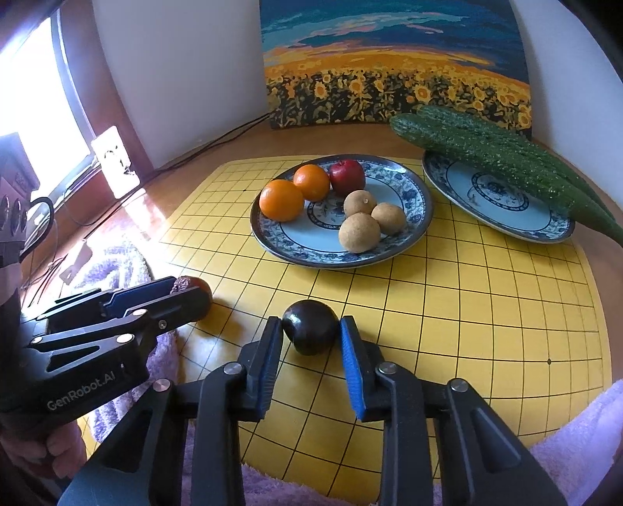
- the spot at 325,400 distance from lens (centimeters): 10.7
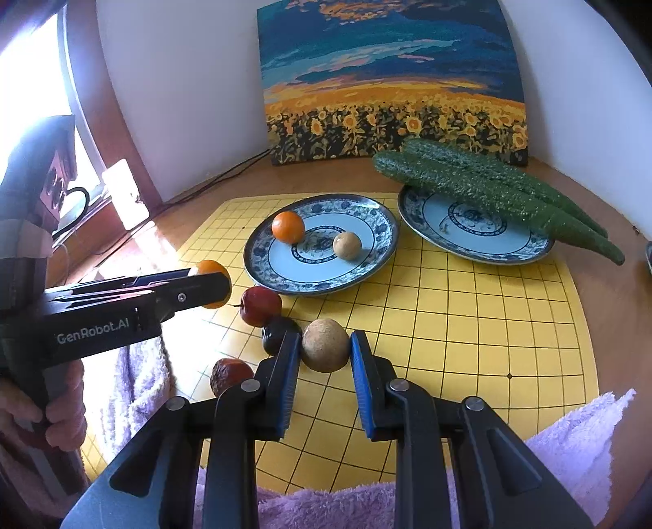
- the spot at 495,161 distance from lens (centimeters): 20.4
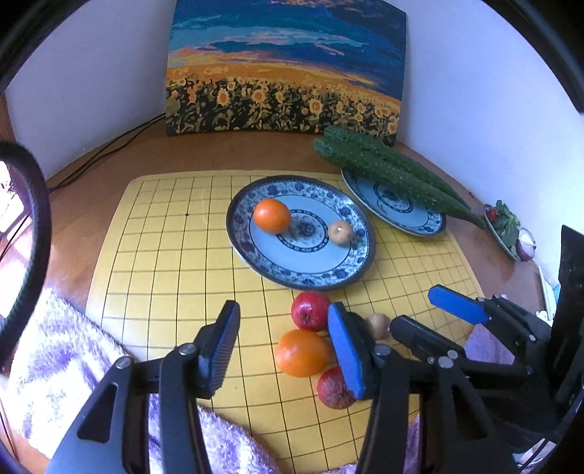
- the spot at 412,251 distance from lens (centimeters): 23.8
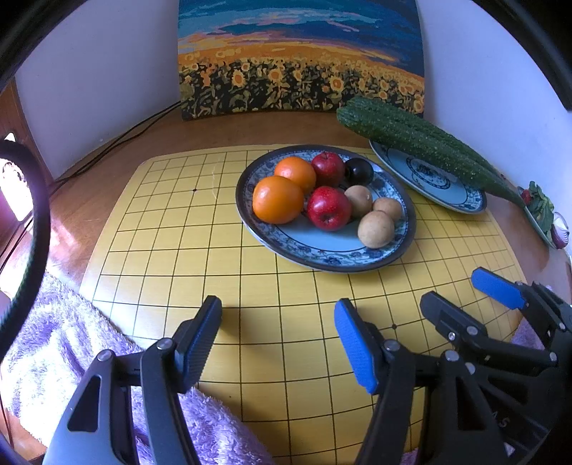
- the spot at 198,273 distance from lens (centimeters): 13.9
